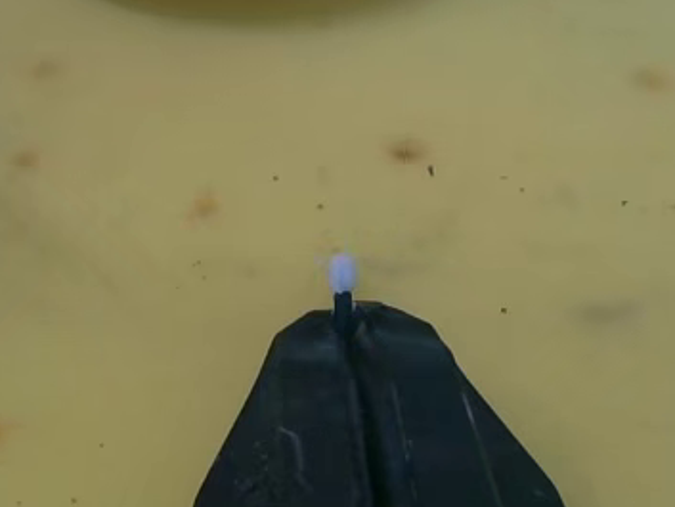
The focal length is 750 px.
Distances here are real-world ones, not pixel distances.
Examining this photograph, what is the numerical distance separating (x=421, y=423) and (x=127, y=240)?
0.062 m

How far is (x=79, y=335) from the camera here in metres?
0.104

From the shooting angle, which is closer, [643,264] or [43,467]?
[43,467]

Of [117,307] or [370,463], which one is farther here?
[117,307]

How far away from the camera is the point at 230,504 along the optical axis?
0.214 feet

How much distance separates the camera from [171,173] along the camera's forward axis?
12.4cm

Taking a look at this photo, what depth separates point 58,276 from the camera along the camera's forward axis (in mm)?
110

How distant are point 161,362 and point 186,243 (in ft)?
0.070

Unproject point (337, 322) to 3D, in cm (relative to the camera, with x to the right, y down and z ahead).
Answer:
(0.0, 0.9, 9.5)

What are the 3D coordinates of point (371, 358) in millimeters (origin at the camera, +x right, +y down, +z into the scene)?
(4, 12, 84)

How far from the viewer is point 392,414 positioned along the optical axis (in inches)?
2.89

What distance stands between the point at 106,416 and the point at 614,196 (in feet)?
0.283

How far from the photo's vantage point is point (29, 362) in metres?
0.101

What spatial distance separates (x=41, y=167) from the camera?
12.4cm

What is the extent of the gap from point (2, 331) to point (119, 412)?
23 millimetres

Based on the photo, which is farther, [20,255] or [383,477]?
[20,255]

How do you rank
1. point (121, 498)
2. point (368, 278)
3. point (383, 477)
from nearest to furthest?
point (383, 477) → point (121, 498) → point (368, 278)

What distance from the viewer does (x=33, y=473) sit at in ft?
0.300

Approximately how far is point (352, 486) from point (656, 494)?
47mm

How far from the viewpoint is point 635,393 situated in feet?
0.335

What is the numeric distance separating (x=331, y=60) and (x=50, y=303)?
0.071 meters

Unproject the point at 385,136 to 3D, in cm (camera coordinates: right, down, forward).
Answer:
(0.8, -2.0, 13.2)

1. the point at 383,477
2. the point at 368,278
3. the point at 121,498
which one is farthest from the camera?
the point at 368,278
